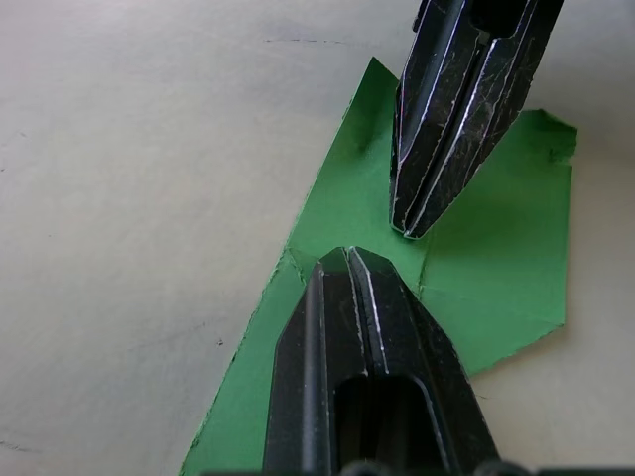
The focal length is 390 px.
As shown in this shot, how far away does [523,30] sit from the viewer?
8.6 cm

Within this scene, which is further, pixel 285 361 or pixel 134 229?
pixel 134 229

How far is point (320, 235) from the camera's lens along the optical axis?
0.344ft

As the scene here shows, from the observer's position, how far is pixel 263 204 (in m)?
0.110

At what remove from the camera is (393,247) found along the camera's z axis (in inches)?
4.08

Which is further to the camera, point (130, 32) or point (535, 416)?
point (130, 32)

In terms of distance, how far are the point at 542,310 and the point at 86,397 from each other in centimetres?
10.5

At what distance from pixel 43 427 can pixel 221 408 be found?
0.119 feet

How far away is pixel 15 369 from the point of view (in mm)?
85

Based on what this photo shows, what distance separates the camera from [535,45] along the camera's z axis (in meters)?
0.088

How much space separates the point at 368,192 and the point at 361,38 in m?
0.074

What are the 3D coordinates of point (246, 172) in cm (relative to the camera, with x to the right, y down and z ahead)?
(-2.1, -1.9, 11.6)

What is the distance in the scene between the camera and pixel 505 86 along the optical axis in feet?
0.288

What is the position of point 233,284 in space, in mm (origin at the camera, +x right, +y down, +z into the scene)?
(-21, 12, 97)

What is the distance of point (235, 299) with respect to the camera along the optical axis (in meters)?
0.095

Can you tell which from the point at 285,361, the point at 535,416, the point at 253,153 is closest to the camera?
the point at 285,361

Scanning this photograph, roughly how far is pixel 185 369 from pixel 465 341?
0.210 feet

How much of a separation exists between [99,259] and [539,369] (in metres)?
0.110

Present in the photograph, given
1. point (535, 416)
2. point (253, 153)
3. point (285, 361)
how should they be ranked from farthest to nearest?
1. point (253, 153)
2. point (535, 416)
3. point (285, 361)

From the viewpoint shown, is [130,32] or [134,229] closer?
[134,229]

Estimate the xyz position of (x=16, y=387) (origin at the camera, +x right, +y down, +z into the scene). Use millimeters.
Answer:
(-65, 33, 83)

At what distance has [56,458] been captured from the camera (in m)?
0.075
